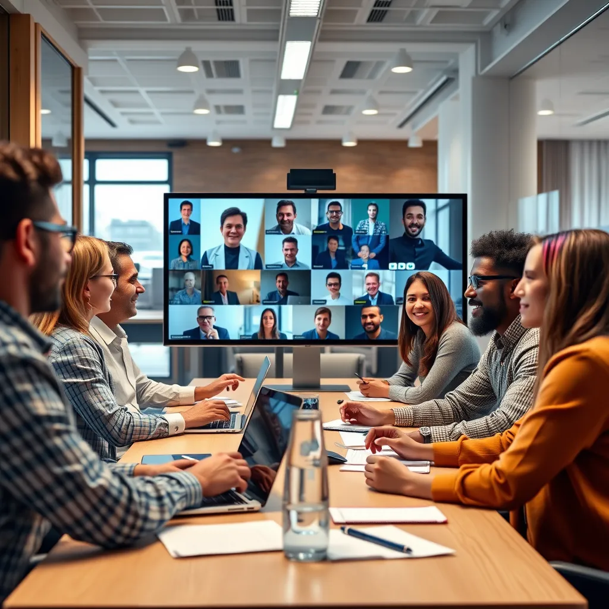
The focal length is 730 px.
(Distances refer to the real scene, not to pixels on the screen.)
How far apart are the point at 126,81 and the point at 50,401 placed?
632 centimetres

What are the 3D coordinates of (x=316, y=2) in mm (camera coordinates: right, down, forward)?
(68, -1698, 4121)

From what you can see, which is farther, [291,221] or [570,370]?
[291,221]

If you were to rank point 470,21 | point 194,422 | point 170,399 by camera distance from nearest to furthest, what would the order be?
1. point 194,422
2. point 170,399
3. point 470,21

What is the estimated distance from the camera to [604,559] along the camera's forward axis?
137 cm

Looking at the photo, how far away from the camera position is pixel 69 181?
4.98 meters

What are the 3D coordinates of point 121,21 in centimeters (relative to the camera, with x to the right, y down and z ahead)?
(-130, -200, 520)

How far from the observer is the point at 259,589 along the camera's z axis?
3.23 ft

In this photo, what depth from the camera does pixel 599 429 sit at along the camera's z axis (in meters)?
1.34

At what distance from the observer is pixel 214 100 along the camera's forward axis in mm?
7539

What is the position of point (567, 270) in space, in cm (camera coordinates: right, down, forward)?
(51, -7, 142)

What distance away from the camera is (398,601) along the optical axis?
947mm

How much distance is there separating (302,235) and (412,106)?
5343 millimetres

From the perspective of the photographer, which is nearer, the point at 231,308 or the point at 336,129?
the point at 231,308

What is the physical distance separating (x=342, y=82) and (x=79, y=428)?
17.7 ft

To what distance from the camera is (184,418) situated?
2.18m

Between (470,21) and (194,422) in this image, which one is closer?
(194,422)

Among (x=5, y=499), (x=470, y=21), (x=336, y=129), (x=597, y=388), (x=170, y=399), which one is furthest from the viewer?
(x=336, y=129)

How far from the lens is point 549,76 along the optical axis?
16.9ft

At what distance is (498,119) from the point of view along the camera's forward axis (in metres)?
5.53

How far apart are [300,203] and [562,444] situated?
1831mm

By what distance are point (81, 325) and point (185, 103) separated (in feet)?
19.8

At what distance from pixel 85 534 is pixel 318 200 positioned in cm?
208
